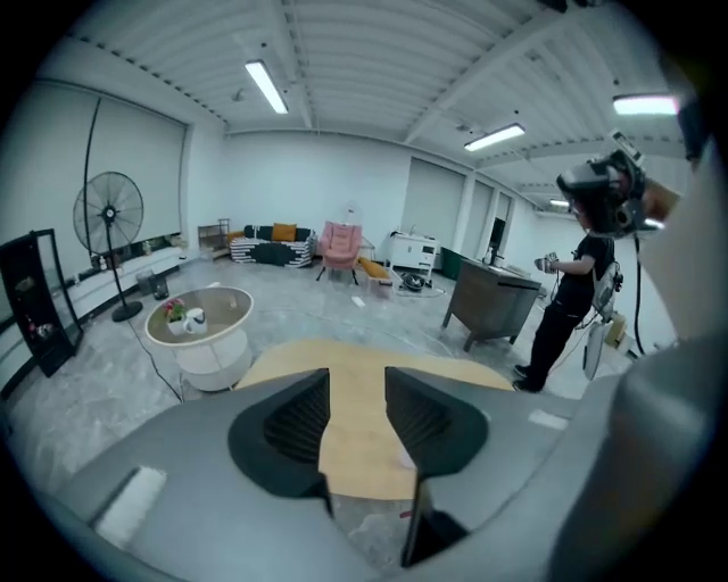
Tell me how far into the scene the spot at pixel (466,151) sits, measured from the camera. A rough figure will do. 299 centimetres
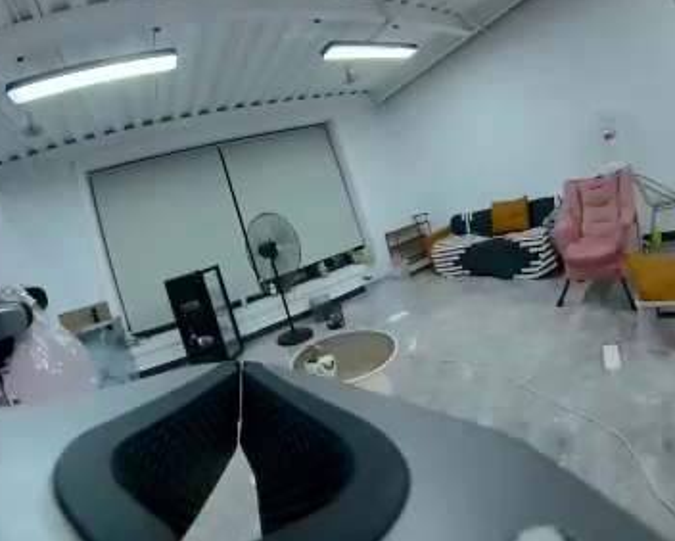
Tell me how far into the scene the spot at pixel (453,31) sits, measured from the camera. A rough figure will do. 281 centimetres
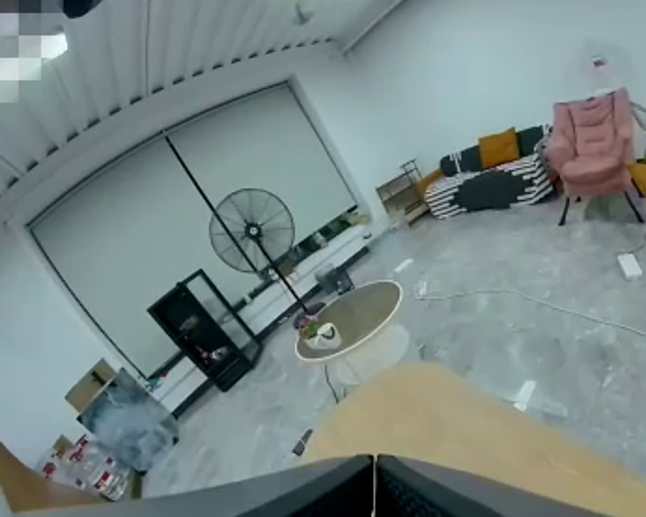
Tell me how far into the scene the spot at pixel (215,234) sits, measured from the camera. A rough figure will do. 272 centimetres
